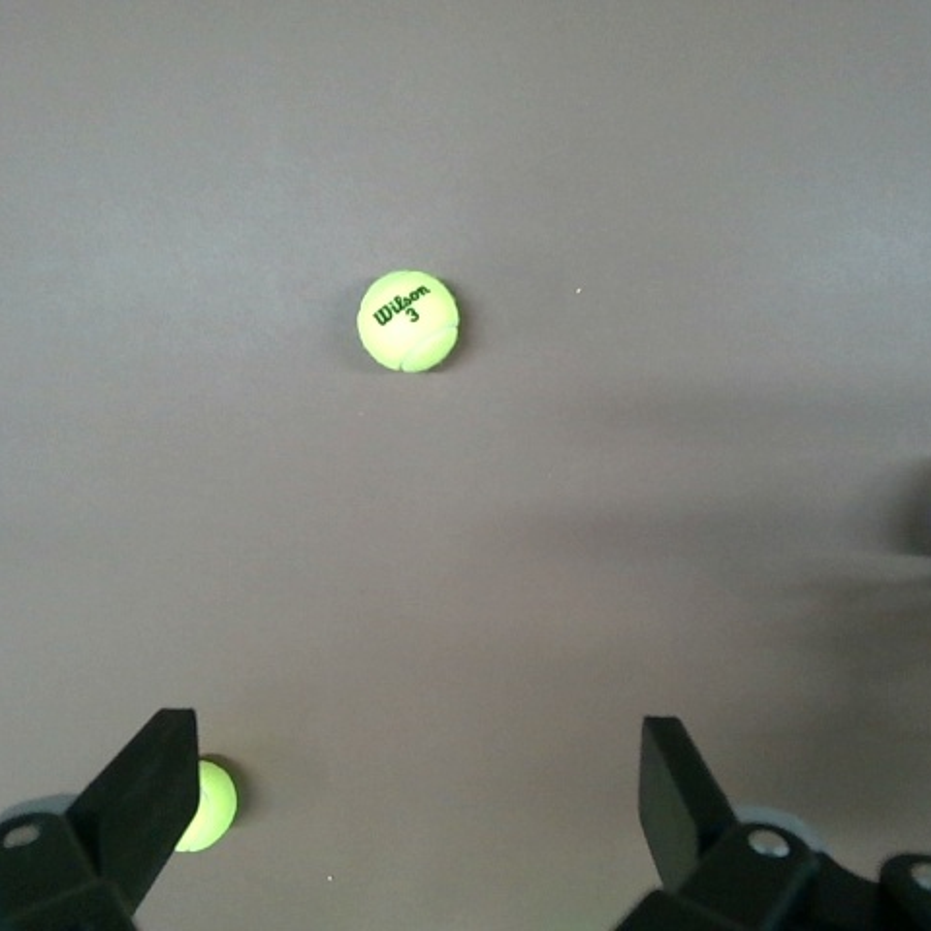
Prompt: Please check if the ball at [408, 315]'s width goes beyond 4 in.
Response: No.

